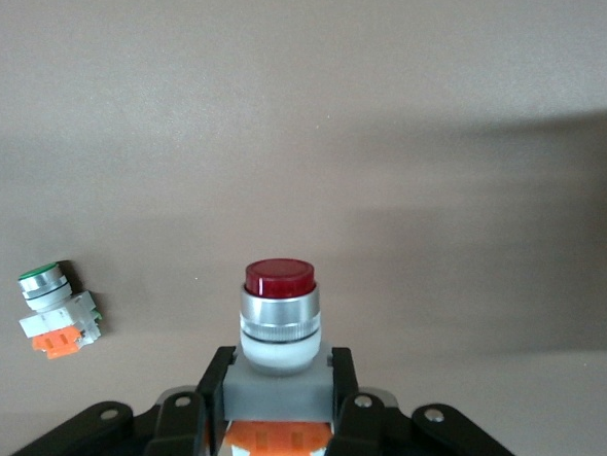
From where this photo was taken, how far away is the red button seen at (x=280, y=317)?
5.0 inches

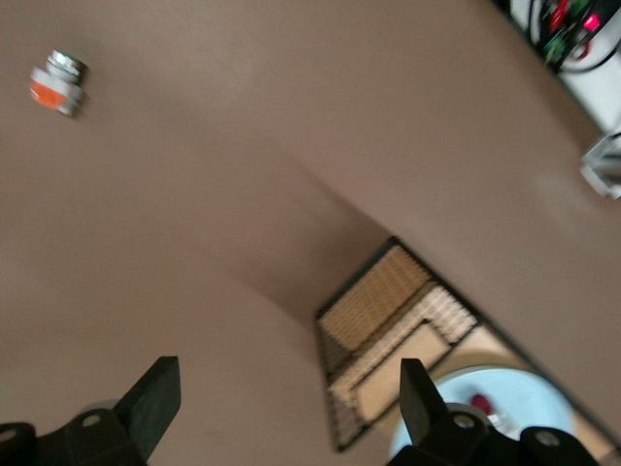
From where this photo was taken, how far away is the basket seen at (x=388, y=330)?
14.3 inches

